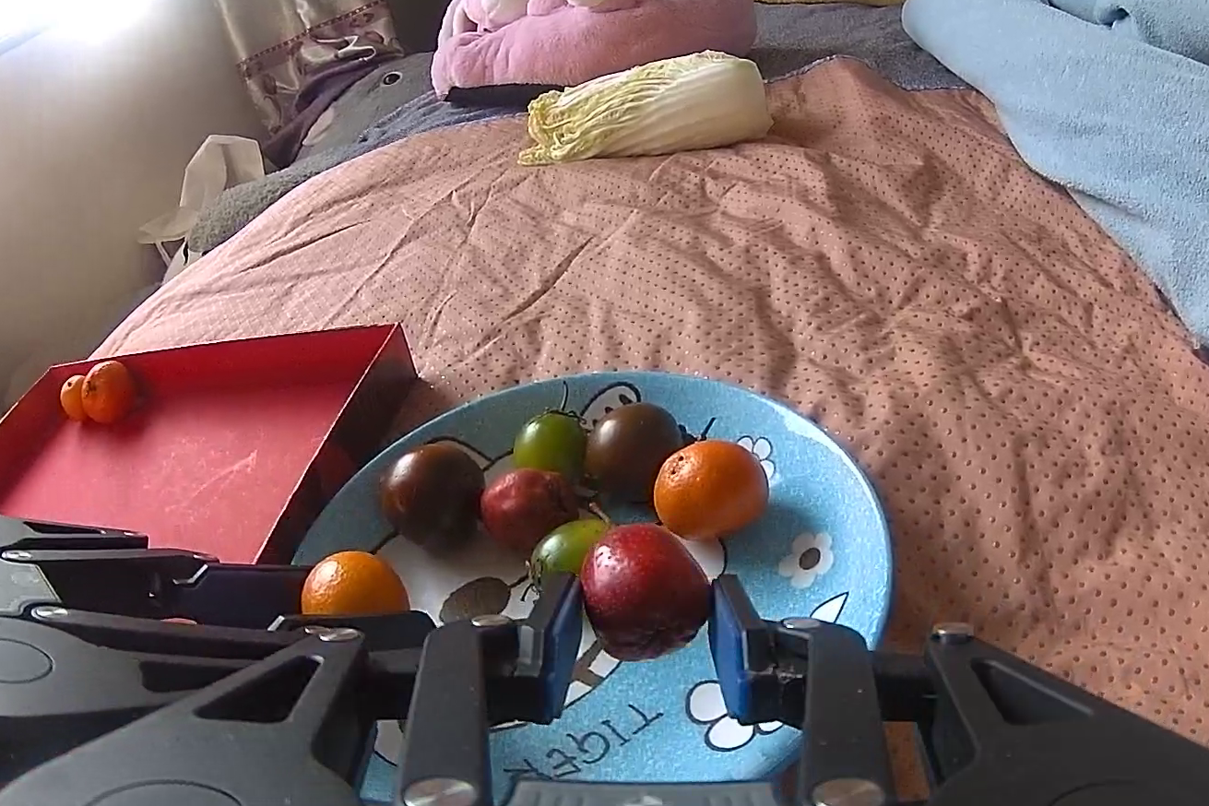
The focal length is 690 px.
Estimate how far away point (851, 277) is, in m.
0.347
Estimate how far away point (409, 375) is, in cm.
33.5
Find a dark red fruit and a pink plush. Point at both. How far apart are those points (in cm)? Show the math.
Dark red fruit: pixel (645, 604), depth ≈ 12.9 cm
Pink plush: pixel (592, 7), depth ≈ 55.8 cm
Offset across the image ≈ 43.1 cm
Depth offset = 55.8 − 12.9 = 42.9 cm
Distance = √(offset across the image² + depth offset²) = √(43.1² + 42.9²) = 60.8 cm
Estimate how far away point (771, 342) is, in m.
0.312
